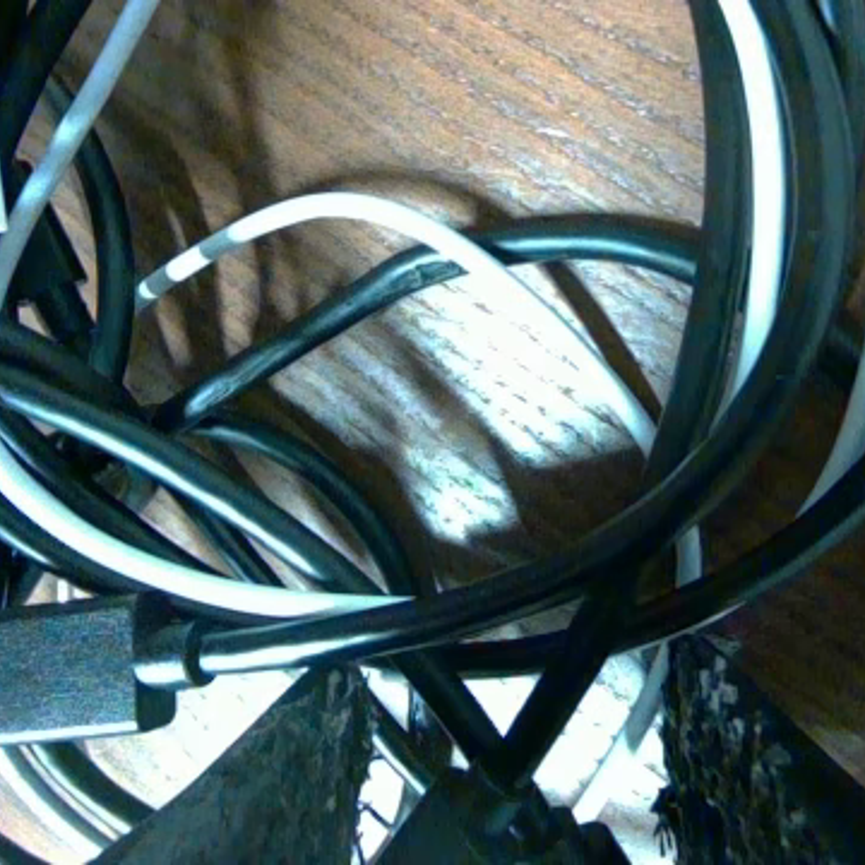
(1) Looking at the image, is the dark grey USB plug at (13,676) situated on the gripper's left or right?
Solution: left
